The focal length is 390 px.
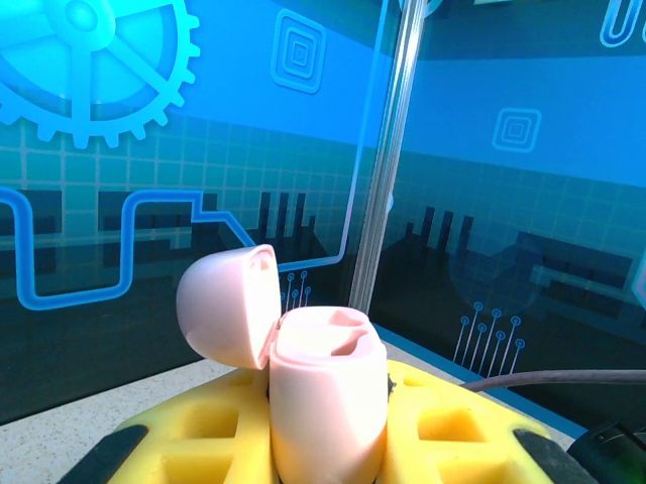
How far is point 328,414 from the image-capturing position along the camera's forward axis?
0.066 metres

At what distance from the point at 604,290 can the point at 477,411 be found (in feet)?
2.349

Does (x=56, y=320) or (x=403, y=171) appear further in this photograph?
(x=403, y=171)

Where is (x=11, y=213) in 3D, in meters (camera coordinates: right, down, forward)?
(-0.349, -0.032, 0.436)

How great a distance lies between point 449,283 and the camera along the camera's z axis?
2.701 feet

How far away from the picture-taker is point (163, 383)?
602mm

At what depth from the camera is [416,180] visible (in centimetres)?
85.7

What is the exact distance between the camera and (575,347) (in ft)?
2.199

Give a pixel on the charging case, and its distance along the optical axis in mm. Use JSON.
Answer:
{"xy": [325, 387], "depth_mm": 66}

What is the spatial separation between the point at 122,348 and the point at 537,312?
0.698 m

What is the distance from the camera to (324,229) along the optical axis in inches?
32.73

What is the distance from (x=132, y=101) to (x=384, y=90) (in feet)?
1.738

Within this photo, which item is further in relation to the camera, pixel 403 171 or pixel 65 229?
pixel 403 171

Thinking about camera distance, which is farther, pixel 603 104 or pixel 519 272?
pixel 519 272

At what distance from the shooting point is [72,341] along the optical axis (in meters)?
0.517

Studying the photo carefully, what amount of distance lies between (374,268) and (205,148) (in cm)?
50.3

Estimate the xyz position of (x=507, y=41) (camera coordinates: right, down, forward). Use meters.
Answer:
(0.337, -0.365, 0.711)

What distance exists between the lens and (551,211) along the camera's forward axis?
0.683m
